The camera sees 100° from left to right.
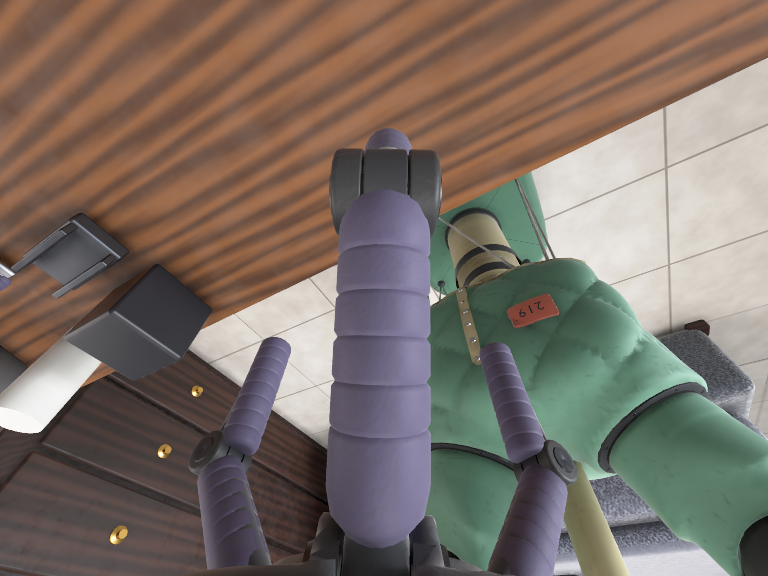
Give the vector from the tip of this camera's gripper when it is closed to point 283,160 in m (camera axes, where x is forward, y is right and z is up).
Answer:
(0.186, -0.100, 0.130)

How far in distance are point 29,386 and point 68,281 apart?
0.14 meters

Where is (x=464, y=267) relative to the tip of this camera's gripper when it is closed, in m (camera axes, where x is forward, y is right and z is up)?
(0.688, 0.203, 0.057)

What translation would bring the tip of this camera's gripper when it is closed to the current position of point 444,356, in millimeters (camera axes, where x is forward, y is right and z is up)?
(379, 95, -104)

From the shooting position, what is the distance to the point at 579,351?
41.5cm

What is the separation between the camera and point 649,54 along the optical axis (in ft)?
0.86

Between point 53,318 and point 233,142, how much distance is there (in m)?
0.41

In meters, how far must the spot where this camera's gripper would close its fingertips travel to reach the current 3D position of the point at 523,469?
0.08

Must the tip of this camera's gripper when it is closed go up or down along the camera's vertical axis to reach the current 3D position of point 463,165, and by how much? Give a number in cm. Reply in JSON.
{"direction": "up", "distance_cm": 12.5}

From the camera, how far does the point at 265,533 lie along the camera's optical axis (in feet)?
5.50

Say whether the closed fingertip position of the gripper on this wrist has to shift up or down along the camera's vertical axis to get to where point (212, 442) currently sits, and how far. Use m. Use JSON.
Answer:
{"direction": "down", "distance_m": 0.048}

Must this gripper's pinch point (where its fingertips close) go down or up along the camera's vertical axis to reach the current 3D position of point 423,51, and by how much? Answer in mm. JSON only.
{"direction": "up", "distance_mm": 196}

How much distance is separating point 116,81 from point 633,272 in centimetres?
167.5

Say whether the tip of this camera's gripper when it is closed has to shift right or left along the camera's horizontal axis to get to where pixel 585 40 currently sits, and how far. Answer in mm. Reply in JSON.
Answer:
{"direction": "right", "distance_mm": 159}

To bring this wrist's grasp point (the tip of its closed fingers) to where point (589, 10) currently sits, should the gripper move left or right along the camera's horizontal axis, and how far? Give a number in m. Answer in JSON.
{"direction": "right", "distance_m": 0.155}

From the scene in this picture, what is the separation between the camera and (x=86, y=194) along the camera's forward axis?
345 mm

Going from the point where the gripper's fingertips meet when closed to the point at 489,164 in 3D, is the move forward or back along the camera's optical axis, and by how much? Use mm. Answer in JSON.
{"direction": "forward", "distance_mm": 184}

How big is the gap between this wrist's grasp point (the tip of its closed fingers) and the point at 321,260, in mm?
272

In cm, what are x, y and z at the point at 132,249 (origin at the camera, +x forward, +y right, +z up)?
(38.7, -30.1, 4.6)

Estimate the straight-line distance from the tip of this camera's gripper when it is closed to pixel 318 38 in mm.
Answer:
246
